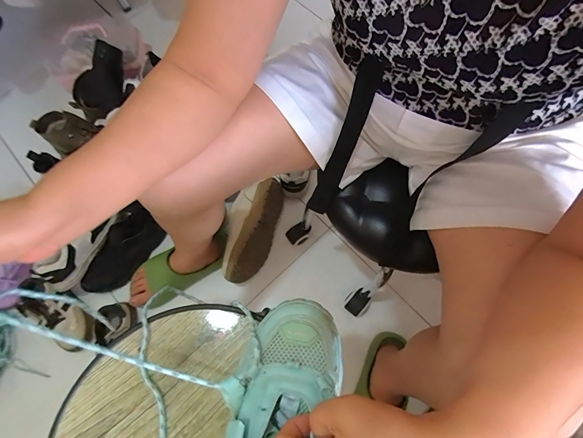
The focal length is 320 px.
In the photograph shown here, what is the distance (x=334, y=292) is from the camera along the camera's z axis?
768 mm

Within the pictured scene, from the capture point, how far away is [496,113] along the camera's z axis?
352 mm

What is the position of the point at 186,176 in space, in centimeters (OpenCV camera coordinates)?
(-12.2, -4.9, 37.1)

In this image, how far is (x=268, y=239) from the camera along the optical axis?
2.570 ft

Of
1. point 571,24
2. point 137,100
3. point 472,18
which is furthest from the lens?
point 137,100

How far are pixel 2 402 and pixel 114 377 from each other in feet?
1.98

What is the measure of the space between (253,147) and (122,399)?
310 millimetres

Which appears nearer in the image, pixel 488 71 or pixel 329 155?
pixel 488 71

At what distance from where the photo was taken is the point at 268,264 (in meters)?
0.78

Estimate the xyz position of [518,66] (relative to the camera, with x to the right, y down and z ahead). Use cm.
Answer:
(16.1, -10.8, 22.6)

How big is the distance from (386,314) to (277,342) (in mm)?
510

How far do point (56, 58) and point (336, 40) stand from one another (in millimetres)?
877

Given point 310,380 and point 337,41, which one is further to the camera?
point 337,41

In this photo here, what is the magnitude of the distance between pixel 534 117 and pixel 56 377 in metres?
0.98

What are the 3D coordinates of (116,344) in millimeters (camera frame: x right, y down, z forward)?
(-185, 132, 335)

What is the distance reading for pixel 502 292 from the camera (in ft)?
0.97

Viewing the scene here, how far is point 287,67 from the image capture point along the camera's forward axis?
1.395 feet

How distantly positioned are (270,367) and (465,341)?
0.19m

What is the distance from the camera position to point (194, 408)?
314mm

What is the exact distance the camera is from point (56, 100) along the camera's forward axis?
3.365 feet

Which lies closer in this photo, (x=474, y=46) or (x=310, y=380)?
(x=474, y=46)

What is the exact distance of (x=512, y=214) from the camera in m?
0.34

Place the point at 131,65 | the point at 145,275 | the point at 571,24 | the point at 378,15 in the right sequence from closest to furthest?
1. the point at 571,24
2. the point at 378,15
3. the point at 145,275
4. the point at 131,65
